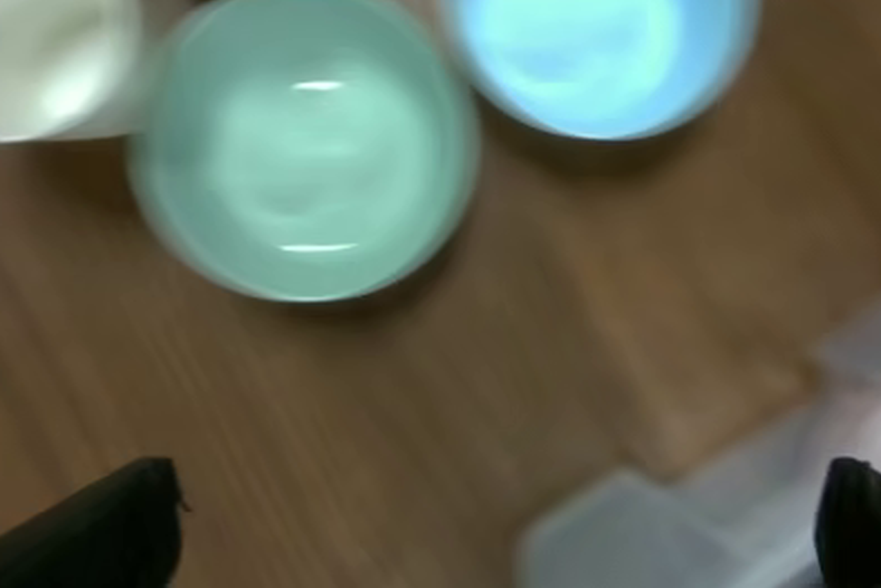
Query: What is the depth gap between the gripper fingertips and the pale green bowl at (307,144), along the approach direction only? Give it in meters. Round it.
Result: about 0.23 meters
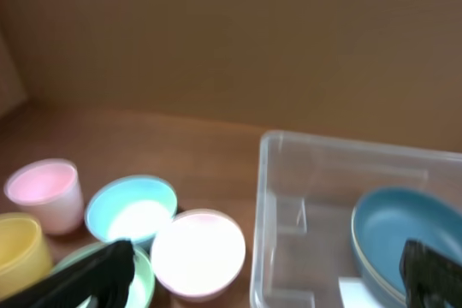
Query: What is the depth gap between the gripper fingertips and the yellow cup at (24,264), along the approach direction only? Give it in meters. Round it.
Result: about 0.14 meters
